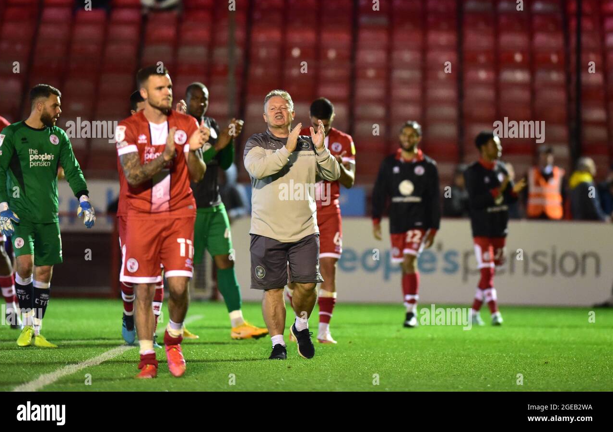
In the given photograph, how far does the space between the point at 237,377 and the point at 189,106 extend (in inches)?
118

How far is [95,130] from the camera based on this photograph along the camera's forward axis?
18.7 meters

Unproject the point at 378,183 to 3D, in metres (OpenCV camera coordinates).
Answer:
(0.80, -0.36, 10.01)

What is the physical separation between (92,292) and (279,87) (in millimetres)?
7336

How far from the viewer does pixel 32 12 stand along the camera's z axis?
70.0 ft

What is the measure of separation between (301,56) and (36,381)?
15.7m

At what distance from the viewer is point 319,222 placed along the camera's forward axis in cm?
793

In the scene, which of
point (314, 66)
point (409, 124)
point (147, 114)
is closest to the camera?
point (147, 114)

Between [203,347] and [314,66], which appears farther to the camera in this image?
[314,66]

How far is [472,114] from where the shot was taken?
1899 centimetres

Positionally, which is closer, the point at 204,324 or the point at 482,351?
the point at 482,351

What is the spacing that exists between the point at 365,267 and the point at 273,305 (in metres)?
7.41

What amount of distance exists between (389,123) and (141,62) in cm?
570

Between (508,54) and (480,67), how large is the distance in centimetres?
79

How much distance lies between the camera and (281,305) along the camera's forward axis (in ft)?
21.1

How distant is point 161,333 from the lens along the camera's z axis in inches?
341

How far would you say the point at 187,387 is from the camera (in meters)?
5.06

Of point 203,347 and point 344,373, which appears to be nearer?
point 344,373

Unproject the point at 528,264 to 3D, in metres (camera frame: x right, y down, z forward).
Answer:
(3.37, 0.74, 13.66)

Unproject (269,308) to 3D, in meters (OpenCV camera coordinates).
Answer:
(-0.26, 0.66, 6.42)

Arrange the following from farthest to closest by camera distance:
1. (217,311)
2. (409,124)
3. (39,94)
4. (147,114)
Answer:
(217,311)
(409,124)
(39,94)
(147,114)

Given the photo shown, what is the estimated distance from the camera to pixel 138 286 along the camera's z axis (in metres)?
5.55

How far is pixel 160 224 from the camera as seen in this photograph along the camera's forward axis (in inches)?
218
